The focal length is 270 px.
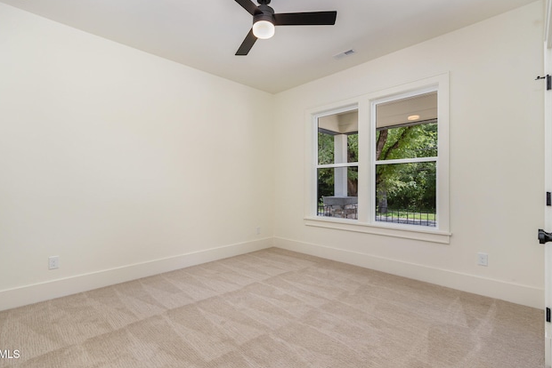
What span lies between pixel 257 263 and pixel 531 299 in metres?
2.94

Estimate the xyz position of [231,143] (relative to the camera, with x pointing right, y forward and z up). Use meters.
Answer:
(-0.71, 4.29, 0.65)

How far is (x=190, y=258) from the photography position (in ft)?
12.2

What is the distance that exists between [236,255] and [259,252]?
43 cm

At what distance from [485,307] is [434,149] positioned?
168cm

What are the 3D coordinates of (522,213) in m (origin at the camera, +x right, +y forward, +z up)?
(2.31, 2.53, -0.28)

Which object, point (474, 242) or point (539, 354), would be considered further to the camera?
point (474, 242)

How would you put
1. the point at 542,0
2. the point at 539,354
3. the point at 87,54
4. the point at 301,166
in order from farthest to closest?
1. the point at 301,166
2. the point at 87,54
3. the point at 542,0
4. the point at 539,354

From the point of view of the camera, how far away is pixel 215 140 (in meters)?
4.07

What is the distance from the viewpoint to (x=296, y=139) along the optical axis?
15.1 ft

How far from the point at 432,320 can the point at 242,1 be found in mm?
2944

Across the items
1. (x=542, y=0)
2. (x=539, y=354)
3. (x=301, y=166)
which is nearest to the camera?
(x=539, y=354)

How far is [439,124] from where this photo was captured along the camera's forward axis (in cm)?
304

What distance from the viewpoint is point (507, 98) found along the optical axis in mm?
2606

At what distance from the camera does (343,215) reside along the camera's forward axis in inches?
160

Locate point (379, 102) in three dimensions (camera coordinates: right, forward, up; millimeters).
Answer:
(1412, 3640, 1111)

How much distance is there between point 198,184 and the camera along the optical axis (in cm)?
389

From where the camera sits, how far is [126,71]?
126 inches

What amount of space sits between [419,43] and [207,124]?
9.64ft

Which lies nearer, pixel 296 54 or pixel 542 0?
pixel 542 0

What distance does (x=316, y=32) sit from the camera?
9.47 ft

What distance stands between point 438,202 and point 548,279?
1.49m

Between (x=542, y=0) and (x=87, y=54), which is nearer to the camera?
(x=542, y=0)
